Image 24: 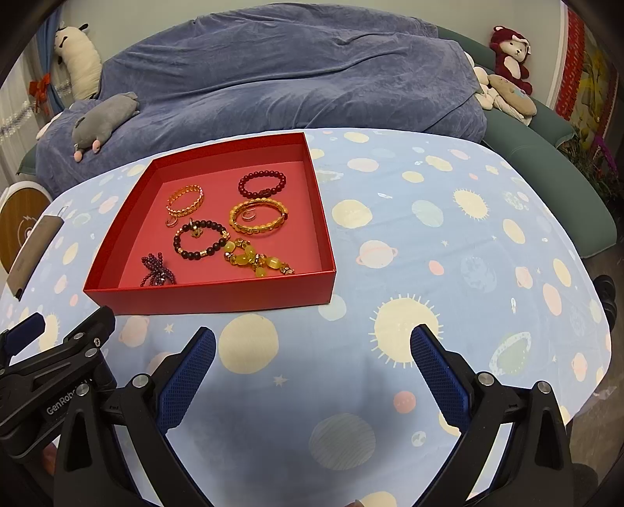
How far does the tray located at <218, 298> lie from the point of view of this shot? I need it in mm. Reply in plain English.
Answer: 182 mm, roughly.
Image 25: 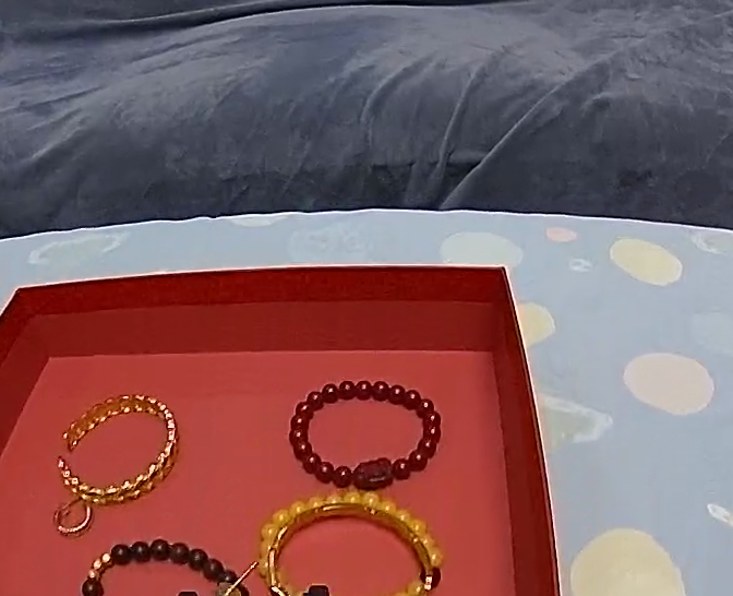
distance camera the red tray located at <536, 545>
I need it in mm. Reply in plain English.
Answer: 205 mm or so.
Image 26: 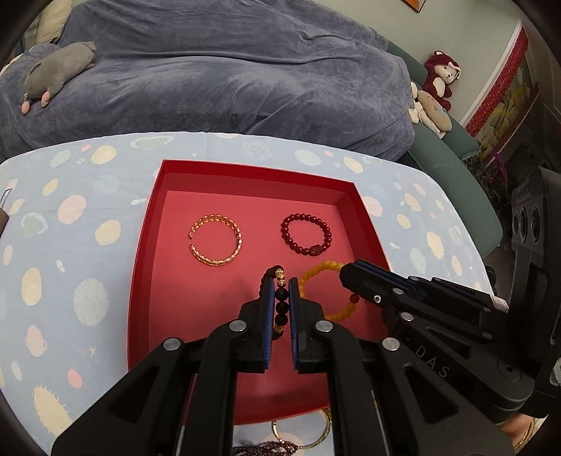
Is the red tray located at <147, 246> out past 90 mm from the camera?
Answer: yep
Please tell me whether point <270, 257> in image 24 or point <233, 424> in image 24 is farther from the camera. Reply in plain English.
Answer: Farther: point <270, 257> in image 24
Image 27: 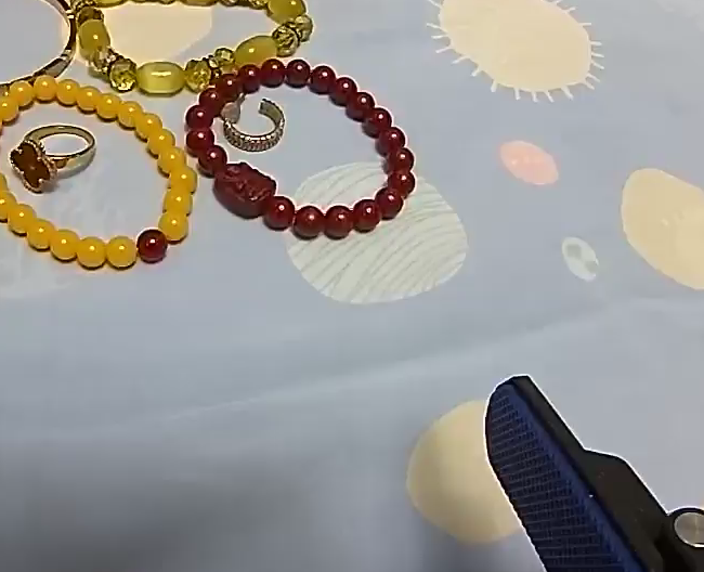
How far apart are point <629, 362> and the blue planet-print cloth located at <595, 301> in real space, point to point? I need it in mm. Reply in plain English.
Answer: Looks like 20 mm.
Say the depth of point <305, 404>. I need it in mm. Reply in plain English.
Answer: Looks like 150 mm.
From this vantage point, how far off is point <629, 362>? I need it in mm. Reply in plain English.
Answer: Its depth is about 172 mm.
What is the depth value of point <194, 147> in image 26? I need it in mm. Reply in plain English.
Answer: Point <194, 147> in image 26 sits about 296 mm away.
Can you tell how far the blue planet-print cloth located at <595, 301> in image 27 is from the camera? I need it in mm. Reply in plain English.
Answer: That's 179 mm.
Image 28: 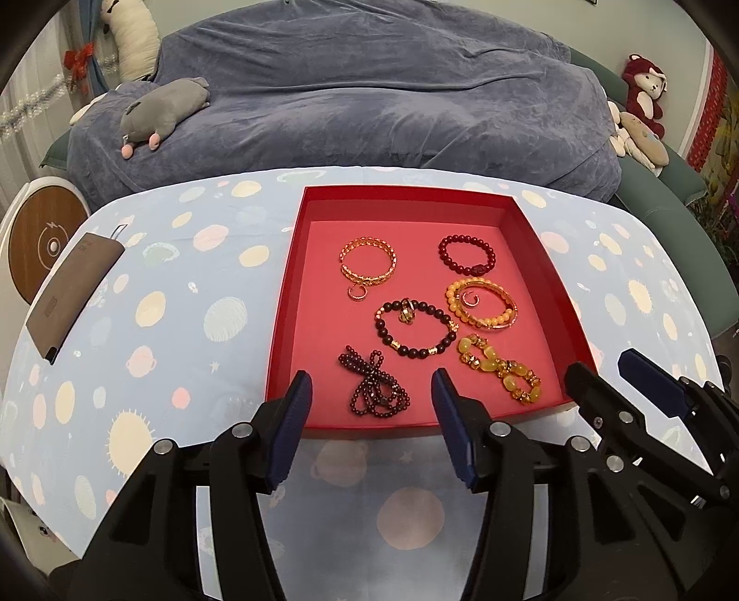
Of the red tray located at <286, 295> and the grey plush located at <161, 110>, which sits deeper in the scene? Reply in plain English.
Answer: the grey plush
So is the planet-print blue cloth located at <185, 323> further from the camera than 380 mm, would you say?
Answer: nope
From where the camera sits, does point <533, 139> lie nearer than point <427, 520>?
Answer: nope
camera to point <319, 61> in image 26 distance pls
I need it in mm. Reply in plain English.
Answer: That's 887 mm.
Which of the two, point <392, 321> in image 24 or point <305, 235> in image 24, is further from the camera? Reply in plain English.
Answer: The more distant is point <305, 235> in image 24.
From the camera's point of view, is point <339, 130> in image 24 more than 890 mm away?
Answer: nope
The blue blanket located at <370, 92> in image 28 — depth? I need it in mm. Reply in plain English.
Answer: It's roughly 816 mm from the lens.
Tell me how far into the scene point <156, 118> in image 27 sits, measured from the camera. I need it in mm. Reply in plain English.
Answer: 176 mm.
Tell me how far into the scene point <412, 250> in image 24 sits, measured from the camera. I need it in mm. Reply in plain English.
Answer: Approximately 246 mm.
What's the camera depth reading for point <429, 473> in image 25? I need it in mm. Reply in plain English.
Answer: Somewhere near 271 mm.
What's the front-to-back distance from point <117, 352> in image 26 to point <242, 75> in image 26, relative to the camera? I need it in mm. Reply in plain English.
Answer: 521 mm more distance.
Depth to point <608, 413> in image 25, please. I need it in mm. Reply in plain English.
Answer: Looks like 296 mm.
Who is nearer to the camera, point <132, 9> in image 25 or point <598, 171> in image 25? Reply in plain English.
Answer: Should be point <598, 171> in image 25.
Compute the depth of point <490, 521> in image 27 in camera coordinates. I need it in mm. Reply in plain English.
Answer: About 144 mm from the camera.
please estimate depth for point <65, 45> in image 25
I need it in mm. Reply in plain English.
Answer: Maybe 1153 mm.
